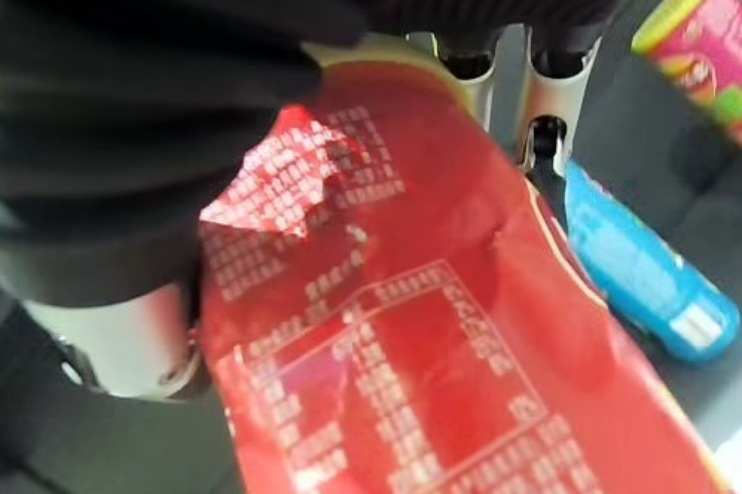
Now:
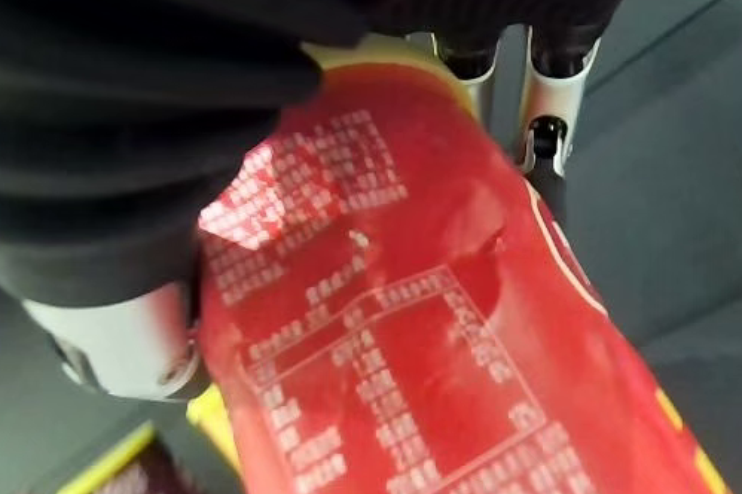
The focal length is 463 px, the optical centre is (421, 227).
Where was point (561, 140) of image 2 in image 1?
on the gripper
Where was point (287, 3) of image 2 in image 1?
on the gripper
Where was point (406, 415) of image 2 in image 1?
moved
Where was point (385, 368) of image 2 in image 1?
moved
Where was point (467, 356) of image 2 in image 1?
moved
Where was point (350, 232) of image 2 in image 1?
moved
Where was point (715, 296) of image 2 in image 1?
hidden
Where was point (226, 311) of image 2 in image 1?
moved
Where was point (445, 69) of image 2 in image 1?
on the gripper
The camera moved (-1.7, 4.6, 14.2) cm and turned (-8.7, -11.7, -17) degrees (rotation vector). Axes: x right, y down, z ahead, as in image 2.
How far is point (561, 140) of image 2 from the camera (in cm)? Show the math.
Match in image 1: it moves with the camera, so can't triangulate
Depth by eye ≈ 13.9 cm
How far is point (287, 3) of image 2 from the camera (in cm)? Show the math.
Match in image 1: it moves with the camera, so can't triangulate
Depth by eye ≈ 5.2 cm
